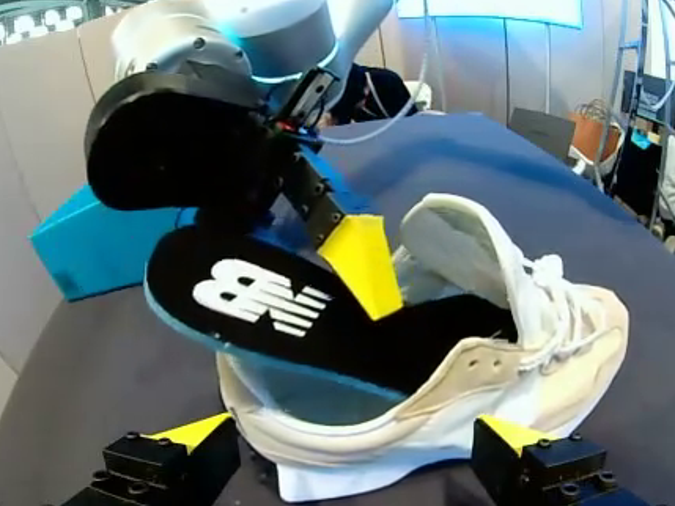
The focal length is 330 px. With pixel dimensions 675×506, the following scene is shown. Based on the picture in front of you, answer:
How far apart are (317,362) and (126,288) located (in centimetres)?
44.3

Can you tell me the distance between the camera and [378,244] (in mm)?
127

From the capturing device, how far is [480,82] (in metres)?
1.838

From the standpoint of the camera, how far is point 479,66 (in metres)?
1.779

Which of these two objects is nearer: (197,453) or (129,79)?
(197,453)

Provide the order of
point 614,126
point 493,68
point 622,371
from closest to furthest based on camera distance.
point 622,371
point 614,126
point 493,68

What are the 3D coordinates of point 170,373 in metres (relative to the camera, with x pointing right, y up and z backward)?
(-0.165, -0.112, -0.280)

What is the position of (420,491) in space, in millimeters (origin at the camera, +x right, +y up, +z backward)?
(51, -146, -163)

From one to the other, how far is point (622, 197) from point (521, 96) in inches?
37.66

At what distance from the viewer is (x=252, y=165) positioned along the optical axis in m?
0.153

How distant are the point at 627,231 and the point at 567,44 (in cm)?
194.5

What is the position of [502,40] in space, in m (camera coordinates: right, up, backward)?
(1.009, 1.412, -1.620)

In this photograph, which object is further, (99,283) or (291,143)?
(99,283)

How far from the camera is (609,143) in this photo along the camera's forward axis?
1250mm

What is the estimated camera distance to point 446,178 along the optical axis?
1.734 ft

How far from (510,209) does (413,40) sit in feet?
6.564

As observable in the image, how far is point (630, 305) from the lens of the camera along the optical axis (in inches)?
9.45

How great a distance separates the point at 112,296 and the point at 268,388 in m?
0.418

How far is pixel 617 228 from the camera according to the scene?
0.346 metres

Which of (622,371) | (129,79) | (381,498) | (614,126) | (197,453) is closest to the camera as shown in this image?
(197,453)

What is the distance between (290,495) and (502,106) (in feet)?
7.714

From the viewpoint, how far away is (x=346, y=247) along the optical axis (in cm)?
12.7

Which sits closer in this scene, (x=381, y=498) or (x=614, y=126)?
(x=381, y=498)
